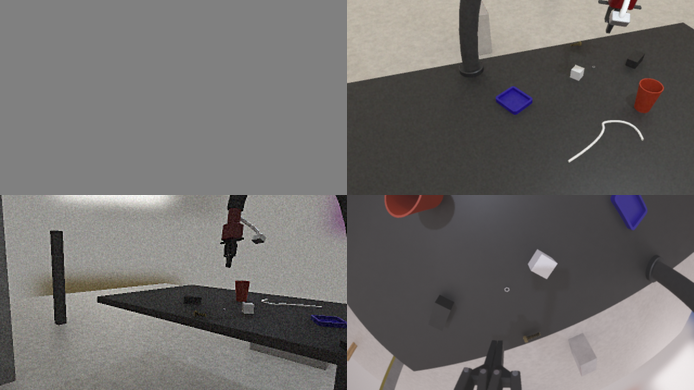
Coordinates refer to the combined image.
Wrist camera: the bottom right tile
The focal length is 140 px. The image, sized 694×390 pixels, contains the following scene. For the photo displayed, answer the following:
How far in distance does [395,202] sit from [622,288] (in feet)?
1.736

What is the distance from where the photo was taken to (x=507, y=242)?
25.1 cm

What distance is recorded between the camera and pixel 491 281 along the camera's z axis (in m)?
0.288

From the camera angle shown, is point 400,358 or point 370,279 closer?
point 370,279

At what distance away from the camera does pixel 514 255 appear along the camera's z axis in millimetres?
264

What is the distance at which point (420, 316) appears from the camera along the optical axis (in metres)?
0.311

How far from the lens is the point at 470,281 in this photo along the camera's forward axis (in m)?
0.281

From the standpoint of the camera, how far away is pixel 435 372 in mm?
1602

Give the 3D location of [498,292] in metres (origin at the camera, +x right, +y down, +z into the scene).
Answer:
(-0.046, -0.001, 0.302)

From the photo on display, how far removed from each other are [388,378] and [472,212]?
4.709 feet

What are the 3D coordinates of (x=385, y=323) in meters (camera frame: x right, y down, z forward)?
(-0.429, 0.099, 0.310)

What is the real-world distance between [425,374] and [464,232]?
94.19 inches

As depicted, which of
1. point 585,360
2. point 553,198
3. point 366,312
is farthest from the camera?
point 585,360

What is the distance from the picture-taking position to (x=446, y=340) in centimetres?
36.3

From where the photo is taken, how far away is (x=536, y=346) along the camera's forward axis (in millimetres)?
1436

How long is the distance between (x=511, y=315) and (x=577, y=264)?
190 millimetres

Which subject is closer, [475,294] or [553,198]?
[553,198]
